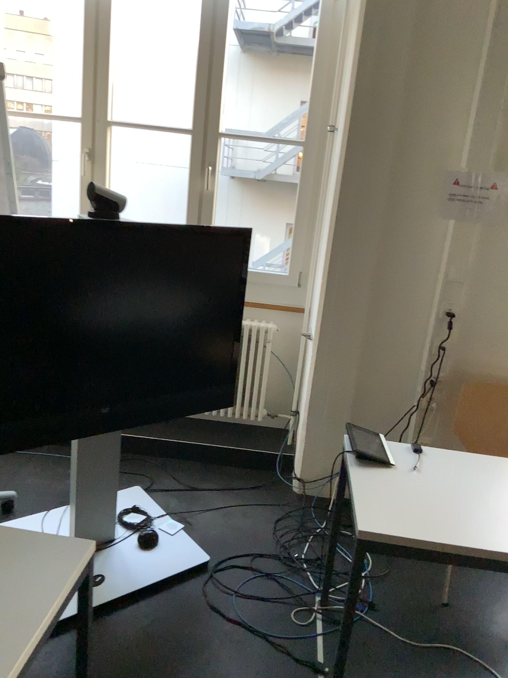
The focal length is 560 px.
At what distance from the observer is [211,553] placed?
2477 mm

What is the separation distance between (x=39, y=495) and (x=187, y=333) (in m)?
1.14

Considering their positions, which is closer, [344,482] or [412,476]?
[412,476]

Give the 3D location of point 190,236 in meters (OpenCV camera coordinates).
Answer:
(-0.25, -0.39, 2.29)

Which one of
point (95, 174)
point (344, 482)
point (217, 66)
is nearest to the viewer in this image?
point (344, 482)

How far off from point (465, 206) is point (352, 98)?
72 centimetres

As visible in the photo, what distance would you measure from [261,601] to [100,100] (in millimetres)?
2647

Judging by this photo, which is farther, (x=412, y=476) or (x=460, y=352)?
(x=460, y=352)

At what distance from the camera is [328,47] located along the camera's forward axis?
2994 millimetres

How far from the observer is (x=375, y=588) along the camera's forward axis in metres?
2.35

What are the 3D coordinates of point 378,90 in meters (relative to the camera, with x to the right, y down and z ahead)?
(0.56, -1.07, 2.50)

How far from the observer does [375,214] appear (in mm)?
2633

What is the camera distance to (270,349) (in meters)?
3.34

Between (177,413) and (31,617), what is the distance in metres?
1.36

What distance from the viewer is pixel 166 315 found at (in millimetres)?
2291

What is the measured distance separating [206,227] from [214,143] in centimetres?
96

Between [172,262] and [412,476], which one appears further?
[172,262]

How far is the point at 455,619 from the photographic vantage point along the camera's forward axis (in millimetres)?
2248

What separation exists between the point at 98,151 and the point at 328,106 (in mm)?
1297

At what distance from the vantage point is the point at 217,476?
3.10 metres

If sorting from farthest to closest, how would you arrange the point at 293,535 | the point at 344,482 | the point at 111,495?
the point at 293,535, the point at 111,495, the point at 344,482

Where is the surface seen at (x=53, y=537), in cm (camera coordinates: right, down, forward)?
(-48, 49, 134)

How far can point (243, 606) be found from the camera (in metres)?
2.18
